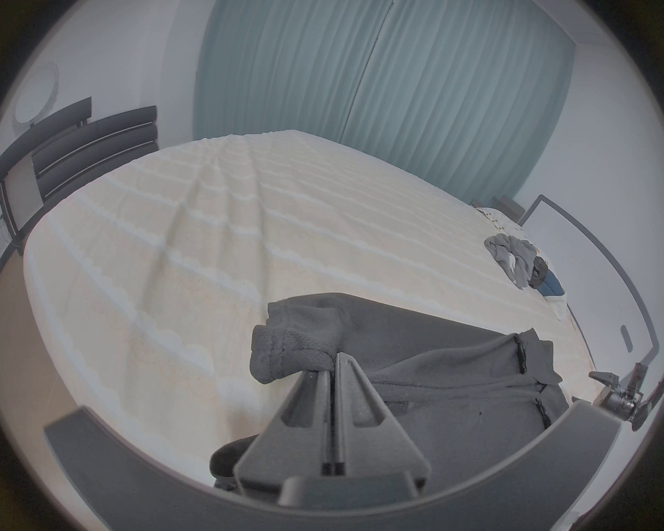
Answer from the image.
Point (x=200, y=185) and point (x=258, y=273) differ in depth, and the closer of them is point (x=258, y=273).
Point (x=433, y=222) sits 47.7 cm from the camera.
The distance from the camera to point (x=387, y=291) is 22.2 cm.
Of point (x=448, y=179) and point (x=169, y=314), the camera is farther from point (x=448, y=179).
In the real scene, point (x=387, y=291) and point (x=258, y=273) are separated by 15.6 cm, point to point.
Point (x=385, y=199) is at a depth of 46.2 cm.
